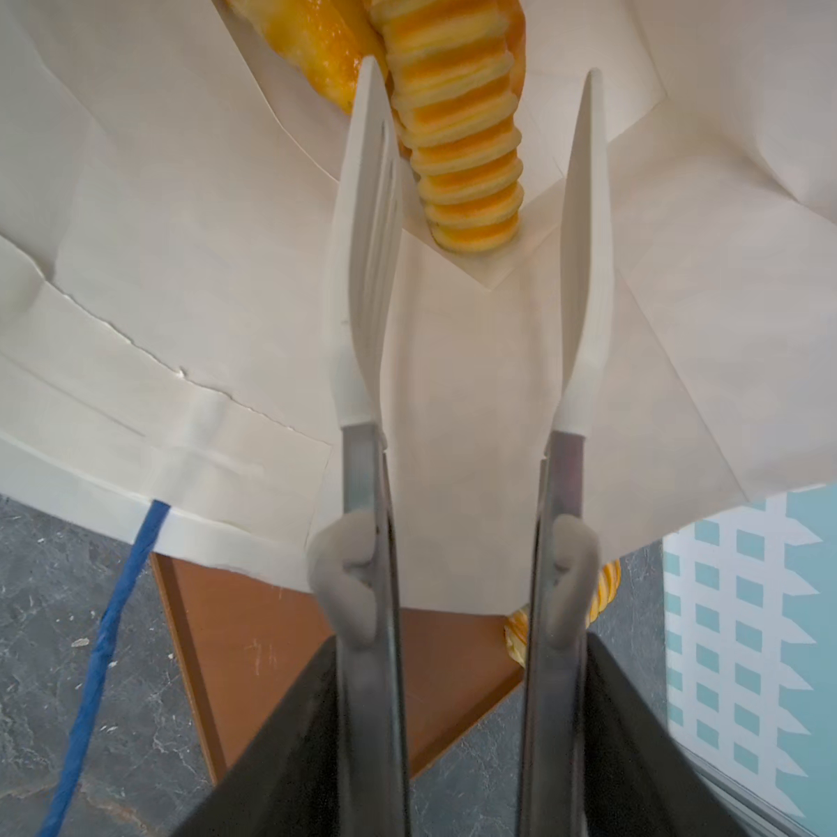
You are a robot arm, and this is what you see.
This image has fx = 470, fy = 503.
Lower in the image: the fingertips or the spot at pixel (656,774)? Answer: The spot at pixel (656,774)
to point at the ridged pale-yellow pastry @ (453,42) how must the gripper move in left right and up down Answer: 0.001 metres left and 0.131 metres up
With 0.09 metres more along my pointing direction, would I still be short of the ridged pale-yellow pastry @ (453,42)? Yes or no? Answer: Yes
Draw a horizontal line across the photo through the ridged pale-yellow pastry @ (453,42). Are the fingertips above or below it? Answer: Below
